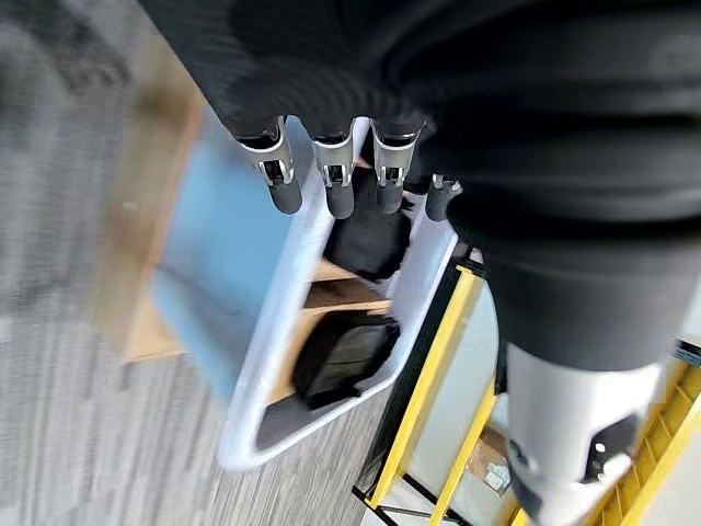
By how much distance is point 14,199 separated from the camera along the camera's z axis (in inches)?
16.58

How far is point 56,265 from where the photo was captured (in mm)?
482

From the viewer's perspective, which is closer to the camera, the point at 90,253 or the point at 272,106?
the point at 272,106

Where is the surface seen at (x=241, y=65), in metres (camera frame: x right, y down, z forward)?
(-0.025, -0.046, 0.073)

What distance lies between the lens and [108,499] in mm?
691

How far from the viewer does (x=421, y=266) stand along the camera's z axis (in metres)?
0.674

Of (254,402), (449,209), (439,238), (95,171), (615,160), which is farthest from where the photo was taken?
(439,238)

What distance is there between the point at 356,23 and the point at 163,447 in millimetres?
920

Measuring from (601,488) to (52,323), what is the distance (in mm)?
661

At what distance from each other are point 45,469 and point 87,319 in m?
0.275

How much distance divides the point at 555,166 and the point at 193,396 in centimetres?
87.7

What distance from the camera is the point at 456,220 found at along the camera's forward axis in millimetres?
73

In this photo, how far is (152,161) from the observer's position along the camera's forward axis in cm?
44.6

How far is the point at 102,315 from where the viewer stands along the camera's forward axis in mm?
500

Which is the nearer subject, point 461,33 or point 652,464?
point 461,33

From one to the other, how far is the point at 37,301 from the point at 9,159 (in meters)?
0.193

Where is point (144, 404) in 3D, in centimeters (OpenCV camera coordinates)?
(-42.6, 24.3, 68.4)

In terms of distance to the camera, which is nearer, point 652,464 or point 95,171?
point 95,171

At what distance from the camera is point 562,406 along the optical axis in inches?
2.68

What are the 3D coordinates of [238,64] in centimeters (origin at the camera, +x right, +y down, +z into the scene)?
(-2.5, -4.6, 7.3)

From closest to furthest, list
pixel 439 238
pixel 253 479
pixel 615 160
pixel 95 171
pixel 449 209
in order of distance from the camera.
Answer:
pixel 615 160, pixel 449 209, pixel 95 171, pixel 439 238, pixel 253 479

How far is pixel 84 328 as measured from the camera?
1.782 ft

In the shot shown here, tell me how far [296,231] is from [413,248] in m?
0.433
